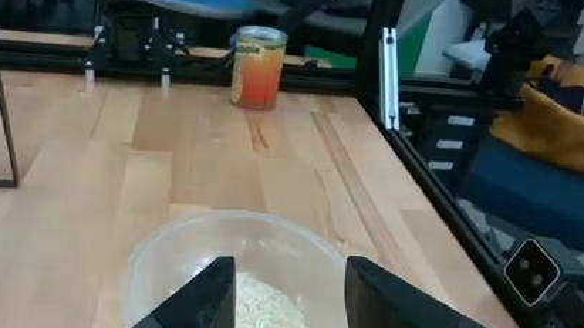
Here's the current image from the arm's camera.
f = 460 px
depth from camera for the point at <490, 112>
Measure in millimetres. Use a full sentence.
The depth of the point at <490, 112> is 802 mm.
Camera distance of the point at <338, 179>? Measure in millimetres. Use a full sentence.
The point at <338, 179> lies at roughly 524 mm from the camera.
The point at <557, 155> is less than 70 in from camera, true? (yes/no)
yes
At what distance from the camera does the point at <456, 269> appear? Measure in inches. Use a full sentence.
The camera is separated from the point at <456, 269> by 16.8 in.
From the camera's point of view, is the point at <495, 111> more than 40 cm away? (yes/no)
yes
